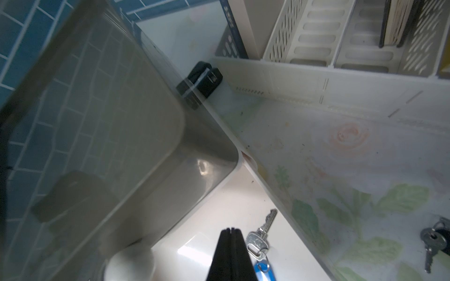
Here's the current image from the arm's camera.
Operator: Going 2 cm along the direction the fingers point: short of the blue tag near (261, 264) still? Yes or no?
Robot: Yes
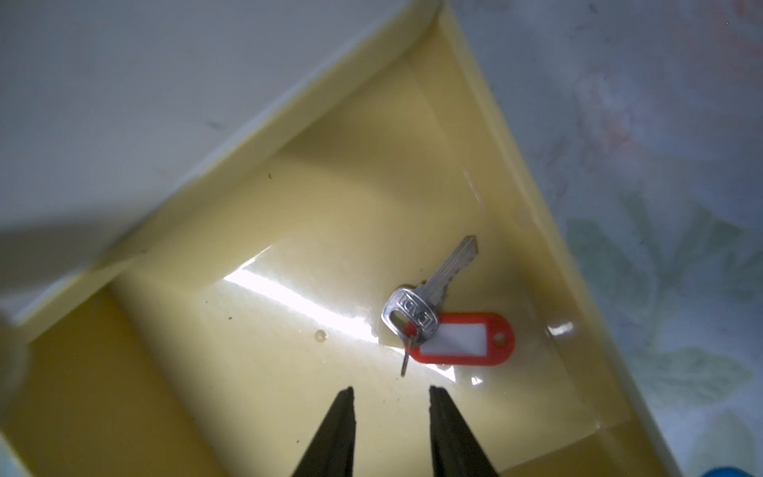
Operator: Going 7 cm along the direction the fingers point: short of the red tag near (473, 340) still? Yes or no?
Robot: No
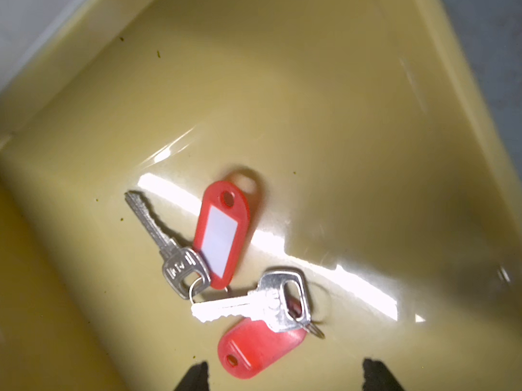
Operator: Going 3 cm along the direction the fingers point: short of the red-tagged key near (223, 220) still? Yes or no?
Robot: Yes
